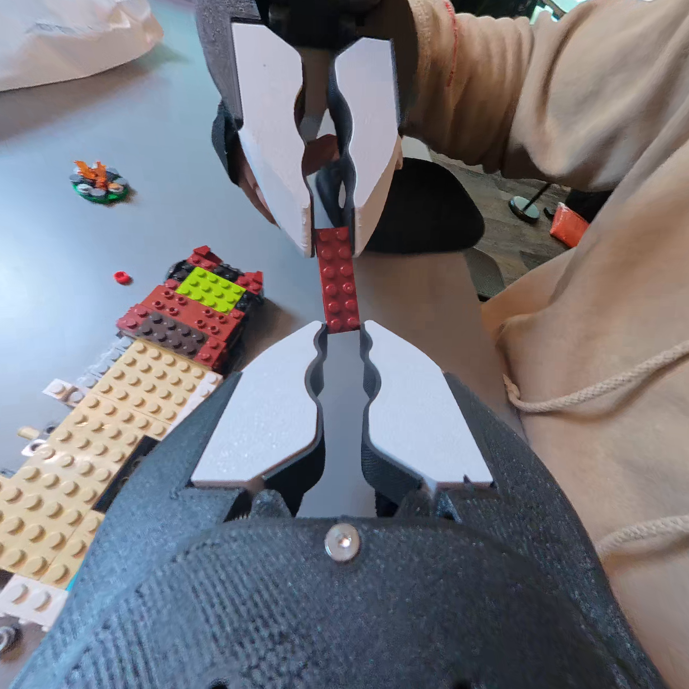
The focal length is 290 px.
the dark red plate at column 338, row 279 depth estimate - 14 cm.
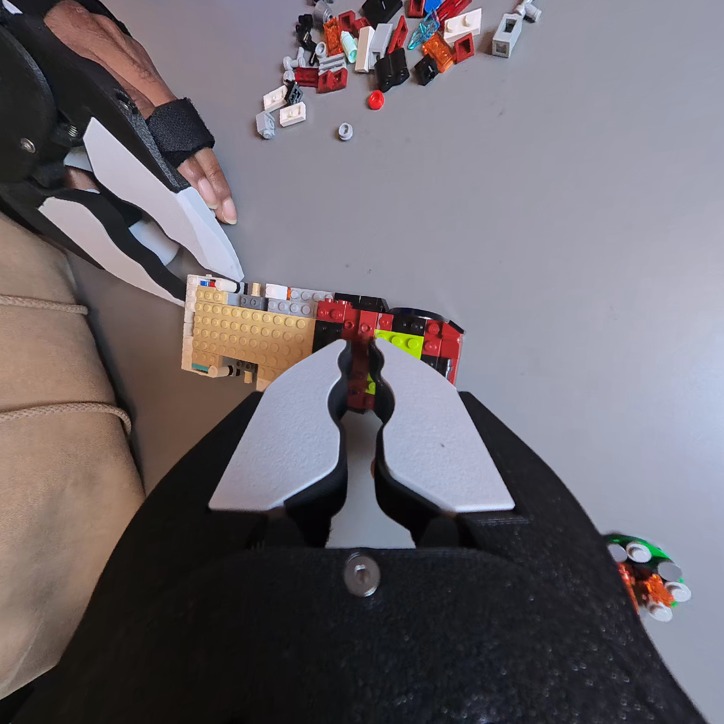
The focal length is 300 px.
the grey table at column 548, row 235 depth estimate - 14 cm.
